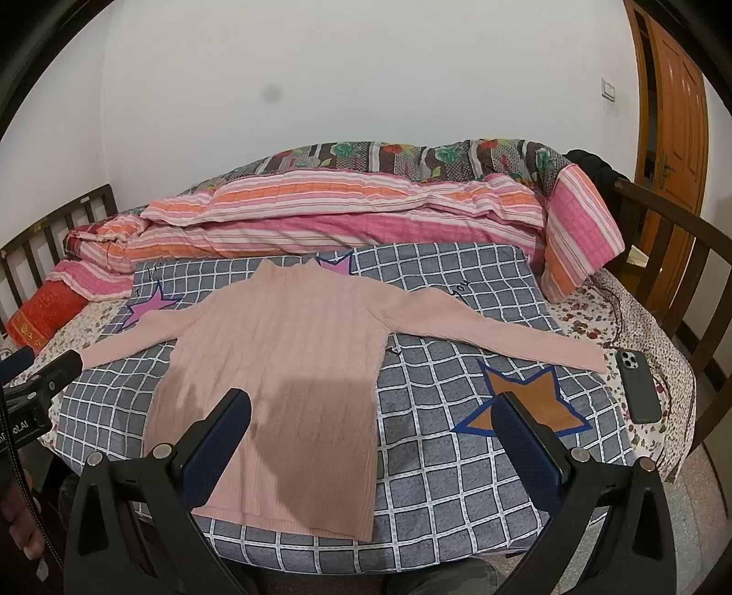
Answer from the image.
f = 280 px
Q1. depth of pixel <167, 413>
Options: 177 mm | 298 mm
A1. 298 mm

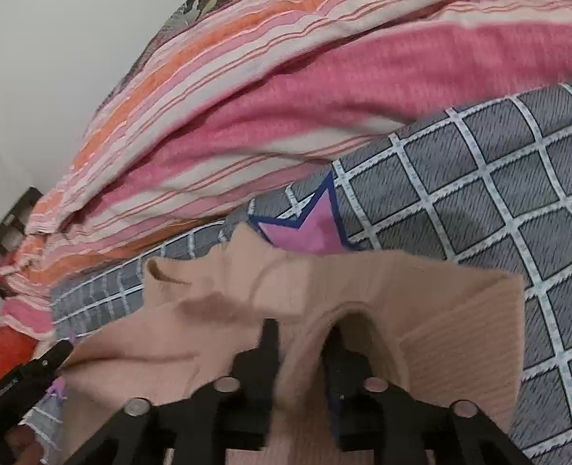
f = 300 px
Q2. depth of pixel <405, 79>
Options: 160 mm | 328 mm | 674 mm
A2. 160 mm

